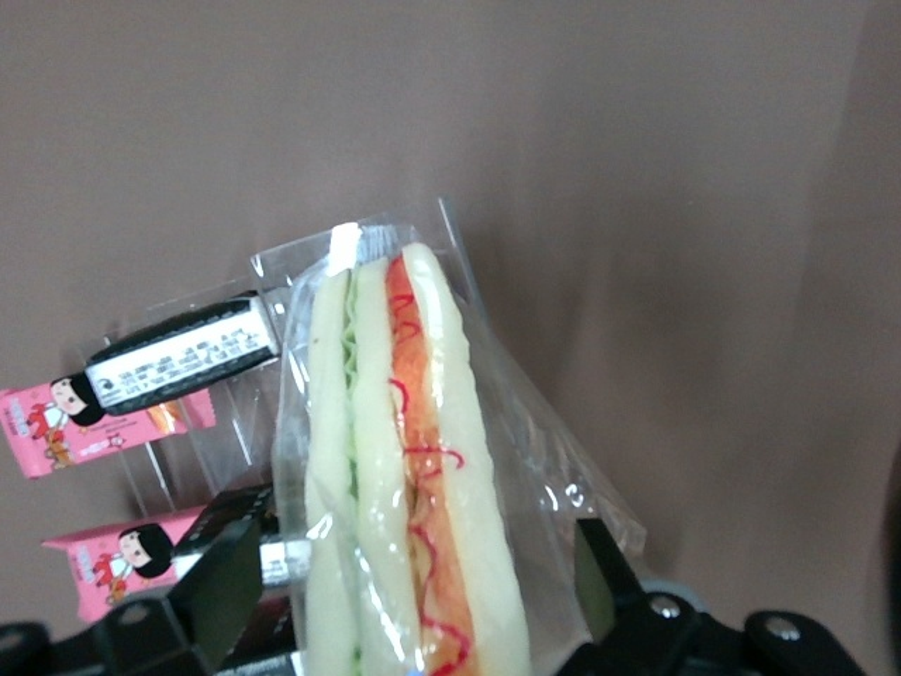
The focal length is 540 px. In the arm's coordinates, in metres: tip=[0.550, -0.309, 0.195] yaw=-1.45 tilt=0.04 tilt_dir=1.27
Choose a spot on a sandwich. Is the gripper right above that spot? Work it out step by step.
Sandwich: pixel (408, 479)
Spot straight below the gripper: (422, 525)
Offset right in the image ≈ -0.002 m
Offset up in the image ≈ 0.019 m
Image right, in the arm's axes = (cos(yaw), sin(yaw)) = (cos(-1.45), sin(-1.45)) = (0.121, -0.993)
Image up, in the arm's axes = (-sin(yaw), cos(yaw)) = (0.993, 0.121)
Move = offset right × image right + offset up × image up = -0.002 × (0.121, -0.993) + 0.019 × (0.993, 0.121) = (0.019, 0.004) m
New position = tip + move = (0.550, -0.309) + (0.019, 0.004) = (0.569, -0.305) m
Distance to move = √(0.019² + 0.004²) = 0.019 m
Lined up (within 0.02 m)? 0.019 < 0.02, so yes
